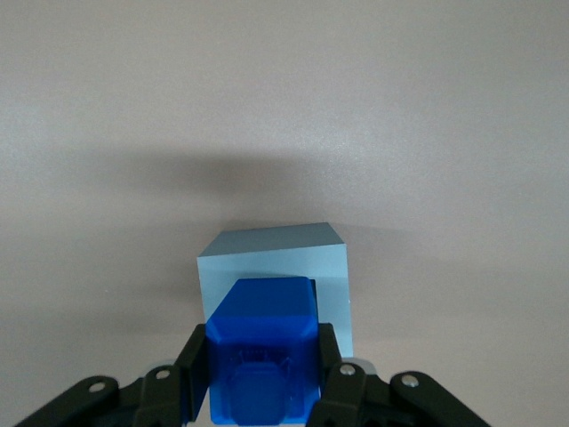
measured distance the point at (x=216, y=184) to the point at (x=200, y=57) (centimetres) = 10
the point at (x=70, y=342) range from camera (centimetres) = 29
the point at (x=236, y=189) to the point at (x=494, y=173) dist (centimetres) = 21
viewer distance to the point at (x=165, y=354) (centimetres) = 29
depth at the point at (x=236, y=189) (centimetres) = 28
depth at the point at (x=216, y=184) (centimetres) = 28
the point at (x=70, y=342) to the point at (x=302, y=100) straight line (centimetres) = 28
